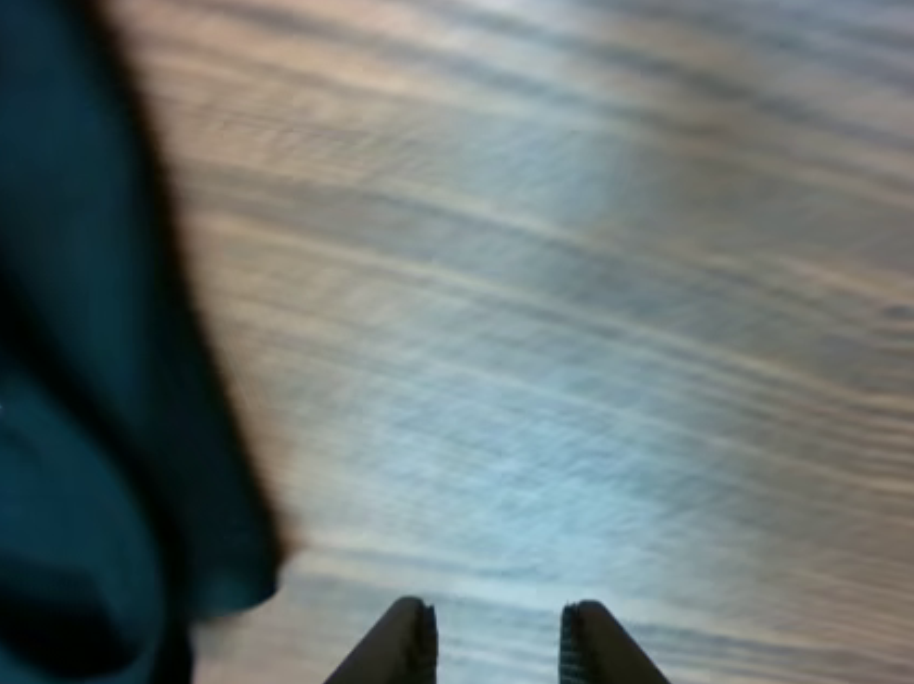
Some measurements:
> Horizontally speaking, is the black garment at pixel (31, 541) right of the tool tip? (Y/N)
N
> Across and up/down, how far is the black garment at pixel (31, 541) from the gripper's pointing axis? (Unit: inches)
left 5.5 inches; down 2.3 inches
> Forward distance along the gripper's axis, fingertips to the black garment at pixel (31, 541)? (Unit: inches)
approximately 3.8 inches
